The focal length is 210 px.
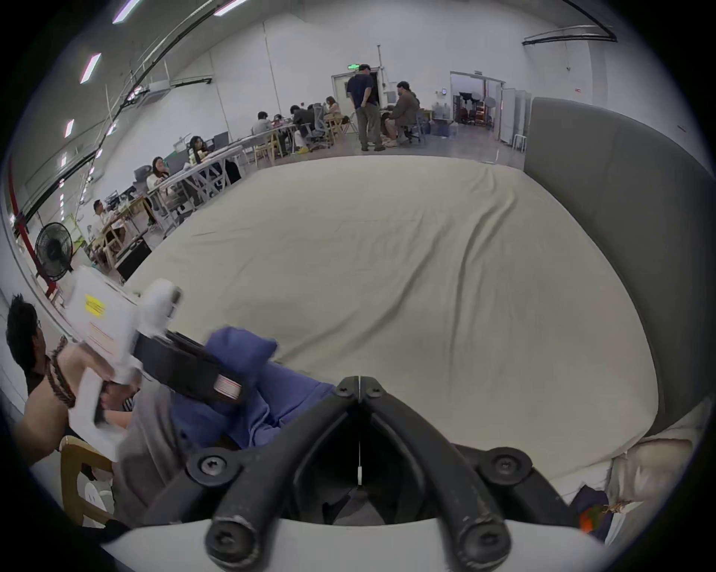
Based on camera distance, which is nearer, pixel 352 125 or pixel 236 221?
pixel 236 221

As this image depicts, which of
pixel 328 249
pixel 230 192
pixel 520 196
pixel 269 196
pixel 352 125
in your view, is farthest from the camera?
pixel 352 125

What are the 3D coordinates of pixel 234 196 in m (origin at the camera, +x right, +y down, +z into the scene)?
(-0.716, -0.525, 1.027)

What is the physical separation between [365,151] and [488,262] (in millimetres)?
3889

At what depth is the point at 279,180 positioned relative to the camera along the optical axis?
106.3 centimetres

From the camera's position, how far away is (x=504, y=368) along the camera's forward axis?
26.8cm

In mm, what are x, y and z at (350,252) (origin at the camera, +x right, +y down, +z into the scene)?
(-18, -81, 503)

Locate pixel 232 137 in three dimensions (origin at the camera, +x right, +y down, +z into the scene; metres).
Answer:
(-4.865, -5.745, 5.917)

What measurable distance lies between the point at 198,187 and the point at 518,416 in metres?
2.040

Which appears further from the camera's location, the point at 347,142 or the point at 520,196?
the point at 347,142

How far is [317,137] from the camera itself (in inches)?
150.88

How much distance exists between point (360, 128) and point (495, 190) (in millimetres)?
3547

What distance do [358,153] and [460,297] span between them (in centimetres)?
387.5

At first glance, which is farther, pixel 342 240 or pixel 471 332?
pixel 342 240

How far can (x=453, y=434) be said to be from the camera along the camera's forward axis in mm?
221

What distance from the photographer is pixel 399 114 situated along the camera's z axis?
2953mm

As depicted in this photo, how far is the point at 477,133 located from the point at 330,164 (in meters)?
7.144

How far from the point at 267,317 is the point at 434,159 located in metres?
1.189

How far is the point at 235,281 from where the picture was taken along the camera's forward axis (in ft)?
1.599

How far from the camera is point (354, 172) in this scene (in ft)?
3.121

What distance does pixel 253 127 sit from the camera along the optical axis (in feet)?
11.312

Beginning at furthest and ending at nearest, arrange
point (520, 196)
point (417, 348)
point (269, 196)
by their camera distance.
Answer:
point (269, 196)
point (520, 196)
point (417, 348)

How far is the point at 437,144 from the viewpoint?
12.302 ft
